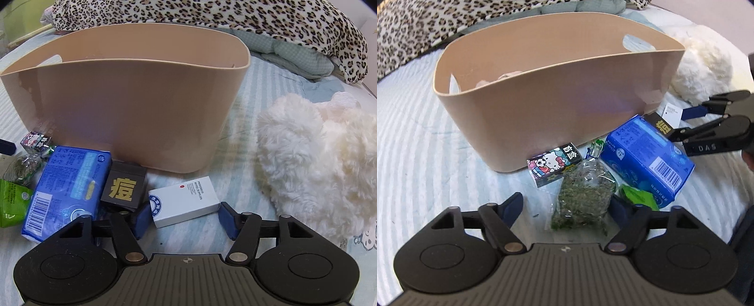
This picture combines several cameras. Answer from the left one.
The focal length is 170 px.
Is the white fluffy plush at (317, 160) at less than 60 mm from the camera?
no
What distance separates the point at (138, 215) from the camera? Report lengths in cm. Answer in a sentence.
The distance from the camera to the point at (138, 215) is 10.6 cm.
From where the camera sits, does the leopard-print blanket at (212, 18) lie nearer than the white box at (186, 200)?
no
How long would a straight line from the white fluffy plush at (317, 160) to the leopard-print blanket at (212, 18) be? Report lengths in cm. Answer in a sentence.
A string stretched from the white fluffy plush at (317, 160) to the leopard-print blanket at (212, 18) would measure 55.2 cm.
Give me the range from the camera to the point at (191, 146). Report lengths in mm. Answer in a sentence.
The point at (191, 146) has a depth from the camera of 140 mm.
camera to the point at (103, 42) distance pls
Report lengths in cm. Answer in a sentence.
In this image, the depth of the point at (103, 42) is roughly 23.5 cm.
